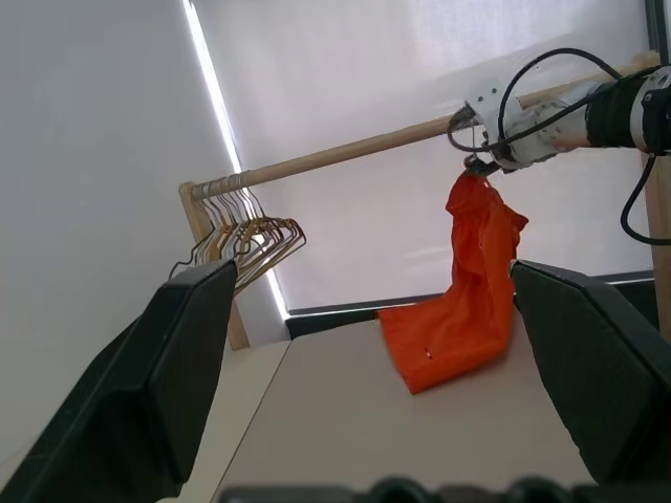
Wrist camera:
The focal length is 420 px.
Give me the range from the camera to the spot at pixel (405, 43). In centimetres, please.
It's 113.8 centimetres away.
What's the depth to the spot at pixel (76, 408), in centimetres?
Roughly 6.2 centimetres from the viewpoint.
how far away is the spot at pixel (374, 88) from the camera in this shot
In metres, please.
It's about 1.209 metres away.
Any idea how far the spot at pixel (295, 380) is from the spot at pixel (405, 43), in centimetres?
approx 95.8 centimetres
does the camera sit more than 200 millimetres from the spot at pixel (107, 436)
nope
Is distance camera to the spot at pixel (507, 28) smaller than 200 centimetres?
yep
